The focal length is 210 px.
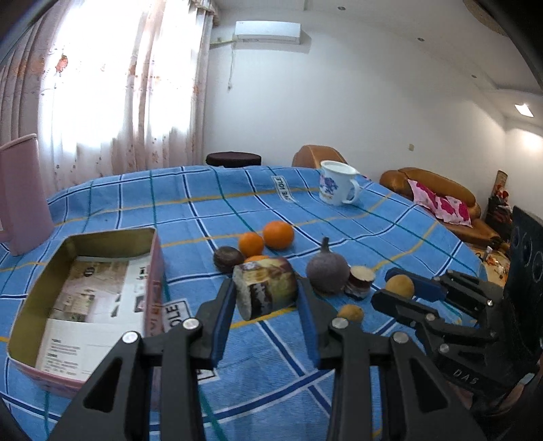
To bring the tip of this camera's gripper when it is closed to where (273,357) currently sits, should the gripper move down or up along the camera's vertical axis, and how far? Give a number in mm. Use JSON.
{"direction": "down", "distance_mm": 70}

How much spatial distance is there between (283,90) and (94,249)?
2.618m

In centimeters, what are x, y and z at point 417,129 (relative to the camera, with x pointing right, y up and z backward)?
(217.6, 146.9, -209.5)

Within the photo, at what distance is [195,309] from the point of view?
18.8 cm

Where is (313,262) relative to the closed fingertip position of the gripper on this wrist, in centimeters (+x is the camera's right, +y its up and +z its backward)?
(5.3, 0.1, -9.2)

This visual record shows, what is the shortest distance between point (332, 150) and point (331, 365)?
169.8cm

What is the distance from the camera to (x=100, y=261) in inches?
8.57

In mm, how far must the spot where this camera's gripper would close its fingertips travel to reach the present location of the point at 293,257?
162

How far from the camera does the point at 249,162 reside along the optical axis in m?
2.067

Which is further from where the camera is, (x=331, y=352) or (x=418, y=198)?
(x=418, y=198)

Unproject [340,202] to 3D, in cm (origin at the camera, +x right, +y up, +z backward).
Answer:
(19.3, 7.6, -50.6)

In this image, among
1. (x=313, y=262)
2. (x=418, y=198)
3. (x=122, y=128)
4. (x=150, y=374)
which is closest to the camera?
(x=150, y=374)

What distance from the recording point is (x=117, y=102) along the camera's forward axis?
885mm

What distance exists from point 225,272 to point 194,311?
0.220 feet

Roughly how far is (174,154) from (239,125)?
934 millimetres

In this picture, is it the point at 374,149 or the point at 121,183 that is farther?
the point at 374,149

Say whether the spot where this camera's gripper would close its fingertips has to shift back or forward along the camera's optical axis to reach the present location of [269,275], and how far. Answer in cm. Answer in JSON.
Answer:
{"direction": "back", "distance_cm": 2.2}

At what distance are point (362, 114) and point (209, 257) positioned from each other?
2.766 m

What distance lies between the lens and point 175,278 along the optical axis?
0.733ft

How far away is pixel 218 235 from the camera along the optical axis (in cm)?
31.6

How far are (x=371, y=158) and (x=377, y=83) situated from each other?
3.569ft

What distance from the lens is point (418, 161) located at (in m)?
2.297

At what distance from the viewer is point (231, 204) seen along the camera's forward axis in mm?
429

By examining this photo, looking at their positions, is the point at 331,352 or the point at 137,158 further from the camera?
the point at 137,158

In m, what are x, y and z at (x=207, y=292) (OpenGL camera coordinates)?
(-0.063, -0.066, -0.212)

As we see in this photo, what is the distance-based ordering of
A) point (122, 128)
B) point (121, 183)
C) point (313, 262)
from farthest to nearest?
point (122, 128) > point (121, 183) > point (313, 262)

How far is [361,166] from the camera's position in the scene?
96.50 inches
